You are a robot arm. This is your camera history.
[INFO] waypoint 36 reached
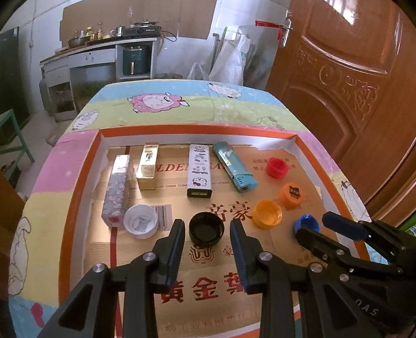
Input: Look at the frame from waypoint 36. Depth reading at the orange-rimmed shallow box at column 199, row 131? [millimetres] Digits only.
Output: 225
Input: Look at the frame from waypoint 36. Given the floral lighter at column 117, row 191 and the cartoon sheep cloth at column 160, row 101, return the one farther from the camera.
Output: cartoon sheep cloth
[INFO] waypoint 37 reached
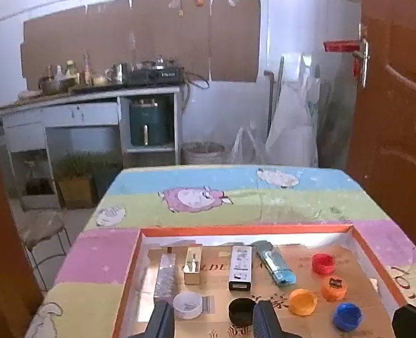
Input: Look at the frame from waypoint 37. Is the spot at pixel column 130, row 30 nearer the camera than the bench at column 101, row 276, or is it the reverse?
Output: bench at column 101, row 276
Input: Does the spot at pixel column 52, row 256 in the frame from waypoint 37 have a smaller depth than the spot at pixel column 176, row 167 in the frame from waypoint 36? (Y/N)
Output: N.
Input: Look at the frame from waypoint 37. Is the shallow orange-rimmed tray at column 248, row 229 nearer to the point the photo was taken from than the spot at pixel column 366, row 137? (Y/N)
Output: Y.
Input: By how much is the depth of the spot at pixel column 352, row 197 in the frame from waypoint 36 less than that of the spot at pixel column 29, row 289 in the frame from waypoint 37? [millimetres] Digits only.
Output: 51
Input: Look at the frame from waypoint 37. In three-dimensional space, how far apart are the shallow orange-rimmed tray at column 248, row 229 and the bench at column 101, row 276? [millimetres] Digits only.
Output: 201
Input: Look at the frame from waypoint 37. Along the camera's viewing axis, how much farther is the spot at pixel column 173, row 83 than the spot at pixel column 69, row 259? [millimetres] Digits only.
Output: 1269
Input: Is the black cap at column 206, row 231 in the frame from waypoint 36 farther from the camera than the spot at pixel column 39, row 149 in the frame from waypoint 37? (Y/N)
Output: N.
